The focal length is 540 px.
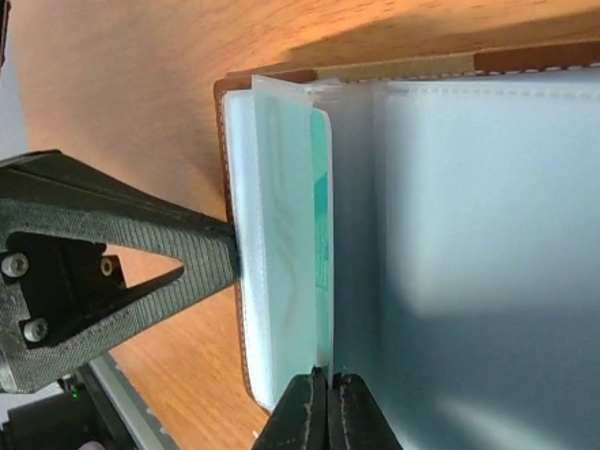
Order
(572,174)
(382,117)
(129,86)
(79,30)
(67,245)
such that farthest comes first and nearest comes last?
(79,30)
(129,86)
(67,245)
(382,117)
(572,174)

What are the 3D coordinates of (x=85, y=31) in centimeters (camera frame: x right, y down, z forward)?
(-12.0, -10.8, 30.0)

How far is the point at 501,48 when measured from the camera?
7.9 cm

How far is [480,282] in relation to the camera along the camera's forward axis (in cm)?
8.6

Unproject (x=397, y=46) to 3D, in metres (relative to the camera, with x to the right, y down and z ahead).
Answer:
(0.018, -0.033, 0.098)

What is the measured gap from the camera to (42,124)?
494 millimetres

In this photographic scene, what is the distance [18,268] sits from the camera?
15.4 centimetres

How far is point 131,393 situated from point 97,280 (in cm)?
25.6

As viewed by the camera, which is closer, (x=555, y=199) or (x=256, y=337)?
(x=555, y=199)

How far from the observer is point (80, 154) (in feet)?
1.219

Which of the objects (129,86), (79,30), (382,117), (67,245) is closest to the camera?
(382,117)

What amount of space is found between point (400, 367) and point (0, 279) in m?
0.114

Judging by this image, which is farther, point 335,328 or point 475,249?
point 335,328

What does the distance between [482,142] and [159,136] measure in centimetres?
16.8

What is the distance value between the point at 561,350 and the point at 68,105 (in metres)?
0.377

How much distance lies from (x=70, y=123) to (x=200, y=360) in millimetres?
237

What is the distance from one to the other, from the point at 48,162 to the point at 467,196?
0.451 ft

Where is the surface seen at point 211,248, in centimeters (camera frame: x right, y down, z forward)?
(-2.5, 0.6, 15.3)

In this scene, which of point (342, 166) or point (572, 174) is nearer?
point (572, 174)

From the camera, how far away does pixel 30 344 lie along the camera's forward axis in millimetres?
160

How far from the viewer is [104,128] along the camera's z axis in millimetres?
301

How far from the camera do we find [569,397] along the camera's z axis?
0.076 metres

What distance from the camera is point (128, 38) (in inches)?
9.24
